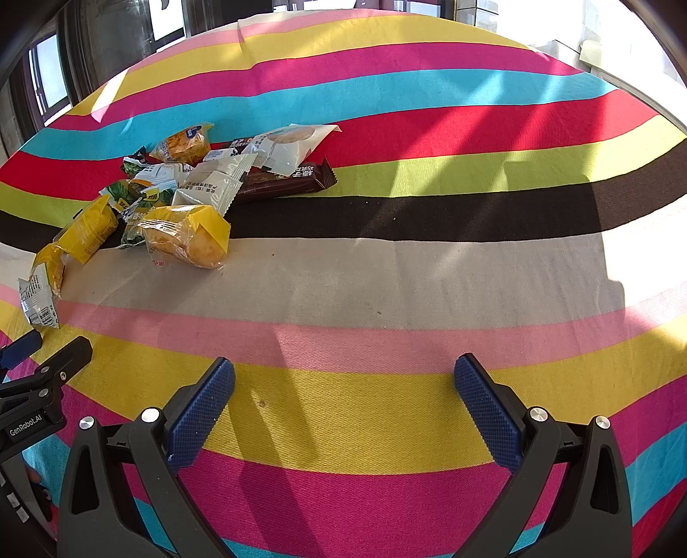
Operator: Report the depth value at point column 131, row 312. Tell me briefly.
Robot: The camera is separated from point column 131, row 312 by 13.1cm.
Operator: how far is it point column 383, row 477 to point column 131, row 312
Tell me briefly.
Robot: Point column 131, row 312 lies at a distance from point column 383, row 477 of about 17.2cm.
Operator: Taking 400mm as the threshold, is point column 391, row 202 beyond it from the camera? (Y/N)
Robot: N.
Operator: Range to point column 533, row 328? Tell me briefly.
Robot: From the viewpoint of this photo, point column 533, row 328 is 11.8cm away.
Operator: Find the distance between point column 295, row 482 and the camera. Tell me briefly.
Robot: The z-distance from the camera to point column 295, row 482 is 8.3cm.
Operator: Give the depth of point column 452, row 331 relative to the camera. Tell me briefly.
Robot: From where the picture was taken, point column 452, row 331 is about 12.2cm away.
